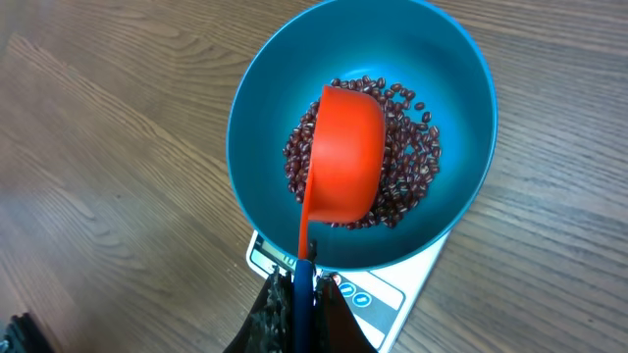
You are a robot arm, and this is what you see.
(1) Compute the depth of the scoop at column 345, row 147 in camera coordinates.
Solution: 5.8 inches
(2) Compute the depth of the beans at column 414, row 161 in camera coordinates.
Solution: 8.7 inches
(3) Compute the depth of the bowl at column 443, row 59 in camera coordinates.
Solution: 7.6 inches
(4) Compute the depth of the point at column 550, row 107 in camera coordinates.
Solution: 9.0 inches
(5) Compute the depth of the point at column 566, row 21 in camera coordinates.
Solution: 9.1 inches
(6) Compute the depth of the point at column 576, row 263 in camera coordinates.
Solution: 8.4 inches
